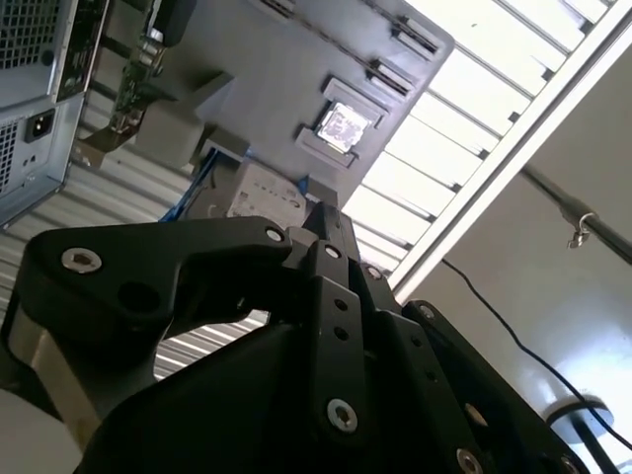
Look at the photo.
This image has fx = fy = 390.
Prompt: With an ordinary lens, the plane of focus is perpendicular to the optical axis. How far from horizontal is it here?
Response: 33 deg.

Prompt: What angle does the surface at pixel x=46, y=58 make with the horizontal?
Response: 86 deg.

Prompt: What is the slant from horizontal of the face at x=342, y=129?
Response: 4 deg.

